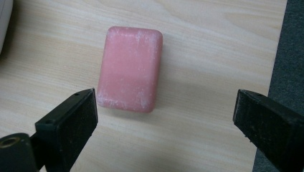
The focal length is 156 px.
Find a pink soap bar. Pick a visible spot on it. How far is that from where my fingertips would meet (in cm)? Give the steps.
Where the fingertips would meet: at (163, 94), depth ≈ 11.2 cm
Pink soap bar: at (130, 69), depth ≈ 13.8 cm
Forward = object depth - fingertip depth = 13.8 - 11.2 = 2.6 cm
Right of the fingertips ≈ -2.7 cm
Down from the fingertips ≈ -2.1 cm
Straight-line distance = √(forward² + right² + down²) = √(2.6² + (-2.7)² + (-2.1)²) = 4.3 cm
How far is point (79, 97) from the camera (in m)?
0.082
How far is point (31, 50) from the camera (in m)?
0.181
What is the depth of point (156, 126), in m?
0.163
